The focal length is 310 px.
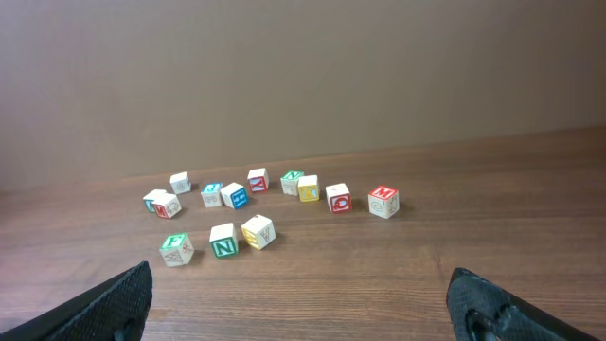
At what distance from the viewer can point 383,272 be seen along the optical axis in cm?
32.7

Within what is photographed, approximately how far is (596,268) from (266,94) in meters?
0.511

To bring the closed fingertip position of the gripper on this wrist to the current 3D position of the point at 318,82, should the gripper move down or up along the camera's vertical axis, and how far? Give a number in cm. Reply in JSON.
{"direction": "up", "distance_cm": 19.3}

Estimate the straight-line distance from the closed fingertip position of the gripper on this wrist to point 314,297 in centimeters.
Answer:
23.8

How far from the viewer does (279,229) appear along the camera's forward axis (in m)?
0.429

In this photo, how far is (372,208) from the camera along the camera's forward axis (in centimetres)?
41.9

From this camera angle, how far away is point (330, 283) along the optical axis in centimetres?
32.5

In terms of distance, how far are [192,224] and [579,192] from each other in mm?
532

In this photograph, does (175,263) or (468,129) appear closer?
(175,263)

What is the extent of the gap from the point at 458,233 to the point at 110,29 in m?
0.666

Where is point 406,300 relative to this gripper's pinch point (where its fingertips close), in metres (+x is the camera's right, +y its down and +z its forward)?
(0.101, 0.090, 0.195)

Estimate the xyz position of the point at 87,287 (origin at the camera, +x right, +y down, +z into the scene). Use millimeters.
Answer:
(-273, 152, 391)

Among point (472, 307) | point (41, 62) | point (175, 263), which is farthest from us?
point (41, 62)

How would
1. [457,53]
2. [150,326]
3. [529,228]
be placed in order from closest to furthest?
[150,326] < [529,228] < [457,53]

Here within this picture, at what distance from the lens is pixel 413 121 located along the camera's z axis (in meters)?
0.572

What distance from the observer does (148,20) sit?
1.798 feet

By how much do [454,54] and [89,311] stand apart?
58.2 cm

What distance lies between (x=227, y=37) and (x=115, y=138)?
0.352 m

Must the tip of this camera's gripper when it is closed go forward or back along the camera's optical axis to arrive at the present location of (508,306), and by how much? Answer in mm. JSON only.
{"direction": "back", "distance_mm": 26}

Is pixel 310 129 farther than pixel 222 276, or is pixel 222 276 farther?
pixel 310 129

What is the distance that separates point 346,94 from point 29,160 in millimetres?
771

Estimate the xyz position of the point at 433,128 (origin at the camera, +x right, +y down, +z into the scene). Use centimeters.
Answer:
(24.9, -7.7, 57.3)

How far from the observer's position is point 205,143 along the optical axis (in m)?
0.653

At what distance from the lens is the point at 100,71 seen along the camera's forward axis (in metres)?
0.607

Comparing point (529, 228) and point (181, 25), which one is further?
point (181, 25)

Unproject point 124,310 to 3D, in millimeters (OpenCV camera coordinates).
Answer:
(-46, 37, 80)

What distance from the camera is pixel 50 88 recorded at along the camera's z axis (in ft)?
2.096
